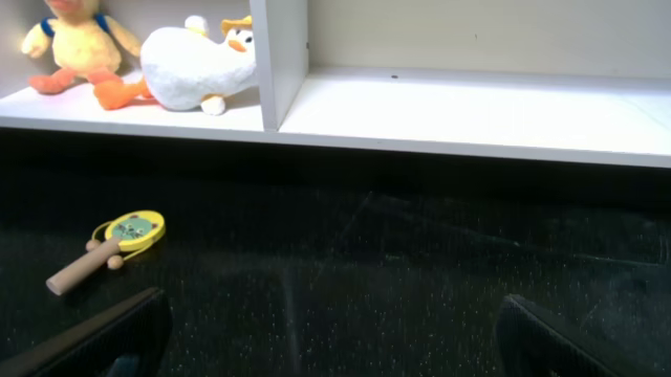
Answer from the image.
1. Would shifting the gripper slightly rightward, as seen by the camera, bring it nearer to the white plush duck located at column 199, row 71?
No.
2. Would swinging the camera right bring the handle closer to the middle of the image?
No.
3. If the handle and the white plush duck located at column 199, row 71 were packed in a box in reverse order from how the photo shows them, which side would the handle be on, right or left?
Right.
